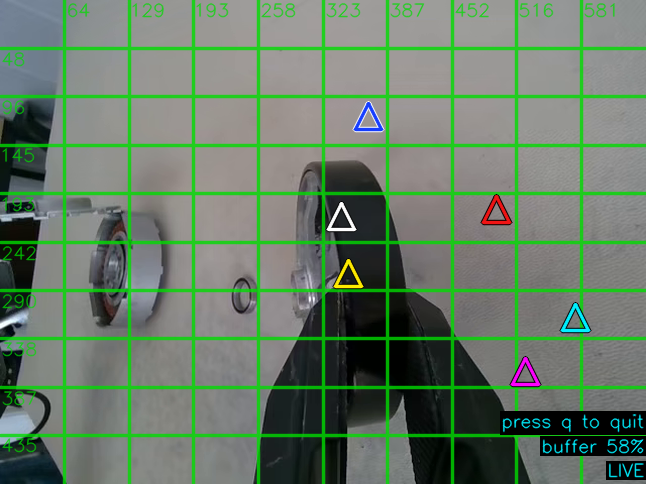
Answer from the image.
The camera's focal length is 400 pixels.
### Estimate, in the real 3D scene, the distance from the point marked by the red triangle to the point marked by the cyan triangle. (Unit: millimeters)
About 40 mm

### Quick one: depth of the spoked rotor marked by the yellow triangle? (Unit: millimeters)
About 80 mm

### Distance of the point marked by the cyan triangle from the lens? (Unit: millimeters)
About 111 mm

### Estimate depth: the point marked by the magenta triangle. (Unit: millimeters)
About 118 mm

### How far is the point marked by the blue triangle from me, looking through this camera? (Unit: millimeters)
About 173 mm

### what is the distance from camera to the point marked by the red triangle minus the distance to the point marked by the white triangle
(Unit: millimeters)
About 45 mm

